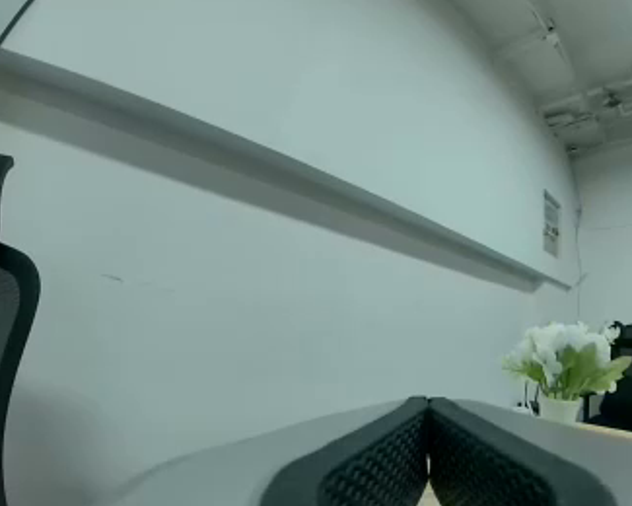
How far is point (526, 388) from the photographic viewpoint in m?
1.775

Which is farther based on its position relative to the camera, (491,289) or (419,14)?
(491,289)

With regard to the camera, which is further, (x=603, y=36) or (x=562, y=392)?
(x=603, y=36)

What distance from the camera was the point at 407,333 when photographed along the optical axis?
4.334ft

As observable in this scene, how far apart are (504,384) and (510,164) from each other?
5.193 feet

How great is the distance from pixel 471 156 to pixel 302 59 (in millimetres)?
1021

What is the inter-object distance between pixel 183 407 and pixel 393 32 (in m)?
1.790

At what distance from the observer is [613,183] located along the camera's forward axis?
183.7 cm

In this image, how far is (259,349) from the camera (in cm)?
104.5

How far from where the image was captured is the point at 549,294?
195.0cm

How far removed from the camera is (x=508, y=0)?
1299mm

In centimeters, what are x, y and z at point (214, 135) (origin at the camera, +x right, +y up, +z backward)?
(-33.6, 36.7, -94.6)

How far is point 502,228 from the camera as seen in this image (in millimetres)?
1515

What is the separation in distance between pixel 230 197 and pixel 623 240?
10.081ft

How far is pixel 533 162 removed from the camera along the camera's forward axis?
1.809 m

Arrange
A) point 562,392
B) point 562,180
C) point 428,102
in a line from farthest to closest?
1. point 562,180
2. point 428,102
3. point 562,392

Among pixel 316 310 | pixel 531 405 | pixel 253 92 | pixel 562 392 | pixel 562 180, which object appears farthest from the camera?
pixel 562 180

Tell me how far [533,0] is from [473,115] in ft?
3.036

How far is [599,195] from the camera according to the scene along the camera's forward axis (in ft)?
6.412

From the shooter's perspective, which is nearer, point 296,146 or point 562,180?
point 296,146

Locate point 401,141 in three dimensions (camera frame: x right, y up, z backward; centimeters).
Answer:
(35.1, 49.7, -120.5)

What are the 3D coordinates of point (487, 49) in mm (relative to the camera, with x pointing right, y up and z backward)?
(1129, 1536, -1636)

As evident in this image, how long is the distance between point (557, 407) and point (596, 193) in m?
3.108
